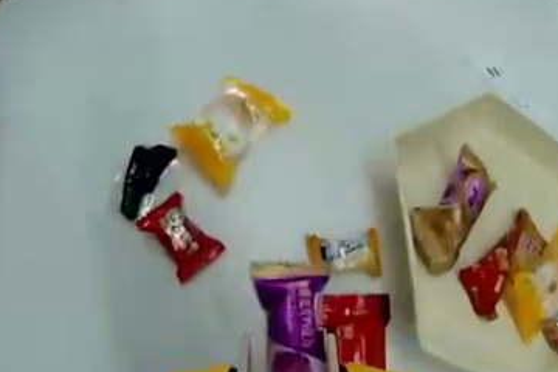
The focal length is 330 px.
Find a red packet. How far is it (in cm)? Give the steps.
Location: (192, 250)
Edges: (158, 207), (205, 267)
Span in the image = √((205 - 158)² + (267 - 207)²) = 76 px
Real span ≈ 4.2 cm
Depth = focal length · real span / span in the image = 330 · 4.2 / 76 = 18.2 cm
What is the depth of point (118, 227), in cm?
17.9
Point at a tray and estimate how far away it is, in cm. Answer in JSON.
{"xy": [540, 179], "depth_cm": 21.2}
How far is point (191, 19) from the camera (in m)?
0.261
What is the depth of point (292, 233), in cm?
18.6
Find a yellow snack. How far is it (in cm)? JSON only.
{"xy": [216, 141], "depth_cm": 18.4}
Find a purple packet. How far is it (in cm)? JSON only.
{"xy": [289, 287], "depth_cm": 15.8}
